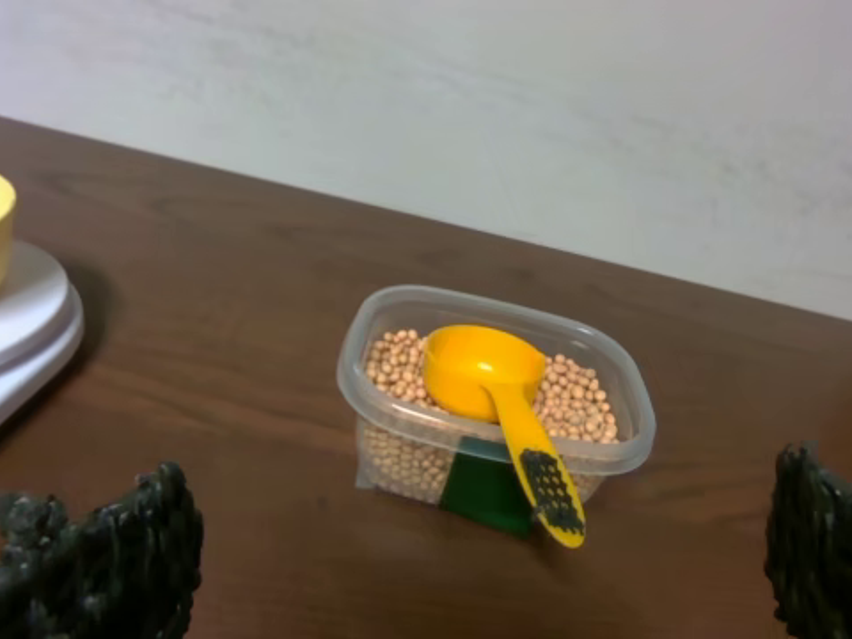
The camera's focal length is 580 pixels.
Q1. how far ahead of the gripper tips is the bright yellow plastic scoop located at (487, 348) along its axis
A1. 0.216m.

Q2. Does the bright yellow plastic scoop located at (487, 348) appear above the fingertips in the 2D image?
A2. Yes.

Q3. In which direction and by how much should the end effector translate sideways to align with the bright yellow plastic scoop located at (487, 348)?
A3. Right 0.007m.

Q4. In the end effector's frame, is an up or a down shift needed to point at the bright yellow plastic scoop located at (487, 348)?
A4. Down.

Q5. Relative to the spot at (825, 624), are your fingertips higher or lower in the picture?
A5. Higher.

